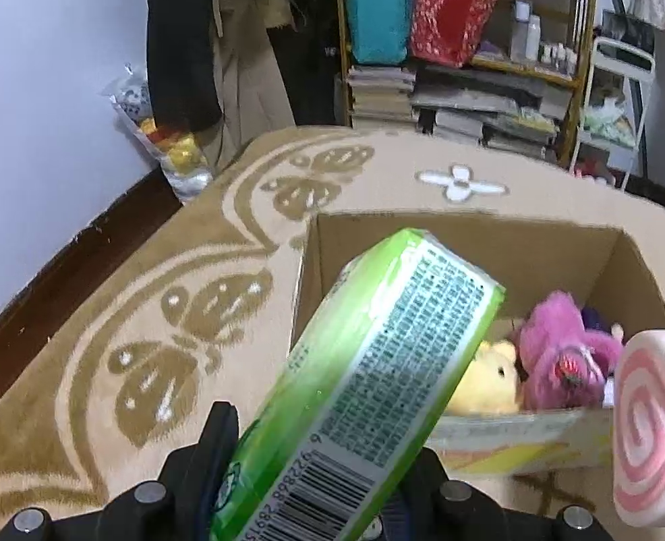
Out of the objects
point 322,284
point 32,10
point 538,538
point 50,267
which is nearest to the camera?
point 538,538

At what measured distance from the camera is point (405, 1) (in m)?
0.880

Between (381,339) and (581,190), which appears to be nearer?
(381,339)

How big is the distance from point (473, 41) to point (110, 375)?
3.452 feet

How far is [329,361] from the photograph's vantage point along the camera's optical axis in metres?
0.071

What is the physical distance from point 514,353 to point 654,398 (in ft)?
0.544

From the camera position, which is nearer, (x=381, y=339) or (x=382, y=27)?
(x=381, y=339)

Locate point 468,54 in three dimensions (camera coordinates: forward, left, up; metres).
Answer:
(0.931, -0.355, 0.558)

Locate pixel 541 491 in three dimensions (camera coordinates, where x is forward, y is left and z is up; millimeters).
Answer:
(235, -151, -150)

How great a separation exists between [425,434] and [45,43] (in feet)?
3.850

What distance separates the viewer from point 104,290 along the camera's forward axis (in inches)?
15.76

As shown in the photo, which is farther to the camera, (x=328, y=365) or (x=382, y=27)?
(x=382, y=27)

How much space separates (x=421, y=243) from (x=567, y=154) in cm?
122.3

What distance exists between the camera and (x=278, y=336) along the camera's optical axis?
336mm

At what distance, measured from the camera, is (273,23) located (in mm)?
992

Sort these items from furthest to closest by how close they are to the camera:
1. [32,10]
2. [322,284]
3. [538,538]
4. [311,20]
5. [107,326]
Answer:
[311,20]
[32,10]
[107,326]
[322,284]
[538,538]

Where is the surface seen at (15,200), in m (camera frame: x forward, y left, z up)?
(0.825, 0.799, 0.199)

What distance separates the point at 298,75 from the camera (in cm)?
112.8

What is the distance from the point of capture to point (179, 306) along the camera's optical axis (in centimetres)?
37.5

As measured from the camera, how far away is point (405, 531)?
7.0 centimetres

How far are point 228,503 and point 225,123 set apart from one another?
119.1 centimetres

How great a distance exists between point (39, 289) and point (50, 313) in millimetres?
81

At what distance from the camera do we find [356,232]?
280mm
